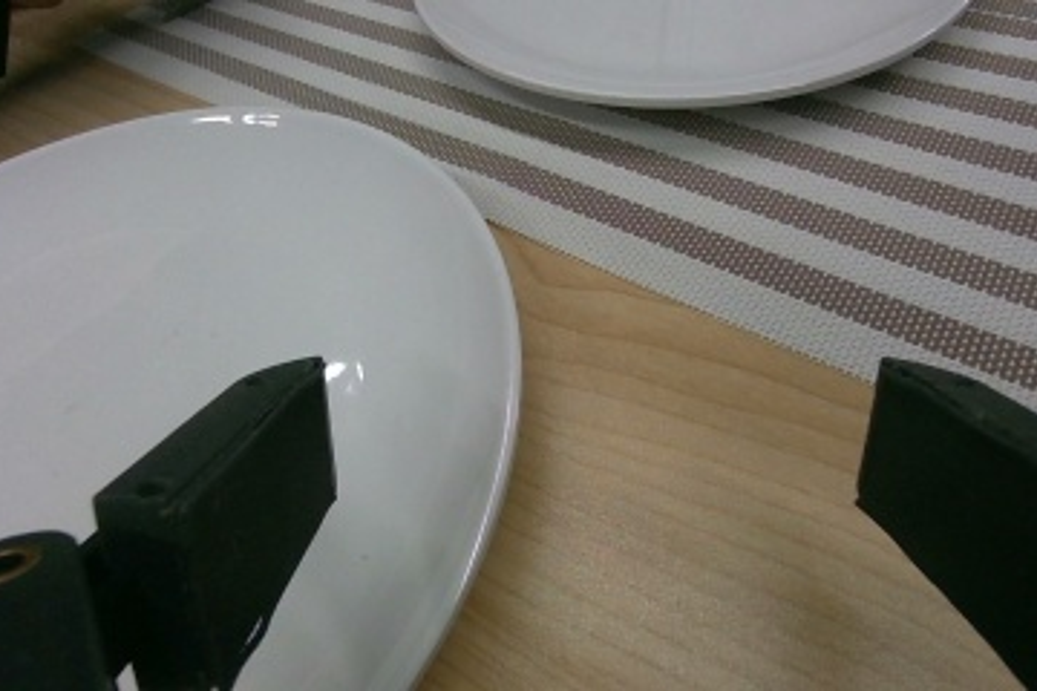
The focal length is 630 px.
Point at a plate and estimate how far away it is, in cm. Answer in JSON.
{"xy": [649, 53], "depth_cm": 21.2}
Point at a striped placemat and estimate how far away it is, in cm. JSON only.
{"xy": [903, 214], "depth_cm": 16.5}
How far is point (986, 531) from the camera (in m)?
0.070
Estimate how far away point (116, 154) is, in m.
0.187
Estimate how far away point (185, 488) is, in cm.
6.0
